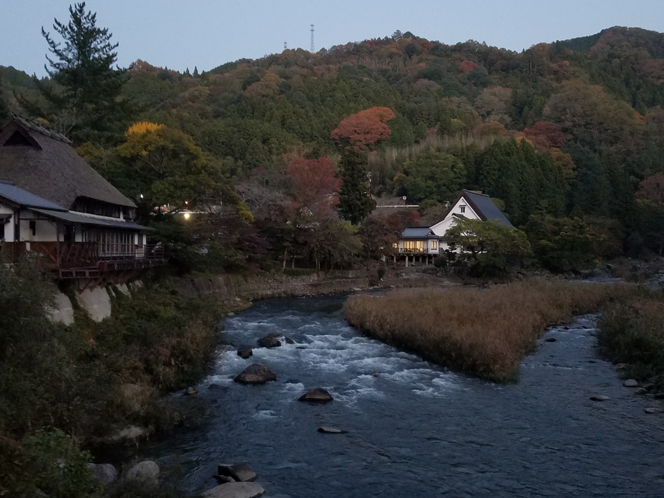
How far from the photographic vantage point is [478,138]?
70199 millimetres

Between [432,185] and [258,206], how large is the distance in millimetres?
26010

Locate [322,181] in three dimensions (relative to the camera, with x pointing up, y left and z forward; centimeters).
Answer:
(479, 66, 3949)

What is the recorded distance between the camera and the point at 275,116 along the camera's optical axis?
6833 centimetres

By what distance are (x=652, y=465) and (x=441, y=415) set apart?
395 centimetres

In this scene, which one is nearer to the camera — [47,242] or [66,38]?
[47,242]

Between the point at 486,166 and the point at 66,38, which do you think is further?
the point at 486,166

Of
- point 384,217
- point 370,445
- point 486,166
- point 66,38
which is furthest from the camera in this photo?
point 486,166

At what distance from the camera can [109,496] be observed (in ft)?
21.5

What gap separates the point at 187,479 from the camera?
8.54 metres

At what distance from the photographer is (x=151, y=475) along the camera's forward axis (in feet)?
25.8

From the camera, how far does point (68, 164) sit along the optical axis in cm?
2147

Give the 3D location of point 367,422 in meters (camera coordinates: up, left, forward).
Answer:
(-3.49, -0.73, 11.03)

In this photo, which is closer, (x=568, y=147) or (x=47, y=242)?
(x=47, y=242)

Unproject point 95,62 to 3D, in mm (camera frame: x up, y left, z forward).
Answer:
(11665, 14692, 35632)

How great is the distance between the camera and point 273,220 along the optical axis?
3441 cm

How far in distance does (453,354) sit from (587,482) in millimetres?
6716

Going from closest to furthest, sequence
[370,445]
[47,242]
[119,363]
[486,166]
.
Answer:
1. [370,445]
2. [119,363]
3. [47,242]
4. [486,166]

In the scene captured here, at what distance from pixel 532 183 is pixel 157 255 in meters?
40.2

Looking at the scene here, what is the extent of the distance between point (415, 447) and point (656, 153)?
252 ft

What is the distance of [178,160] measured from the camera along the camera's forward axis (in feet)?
96.5

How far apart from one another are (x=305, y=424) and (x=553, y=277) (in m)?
31.7

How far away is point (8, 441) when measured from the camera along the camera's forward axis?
507 centimetres
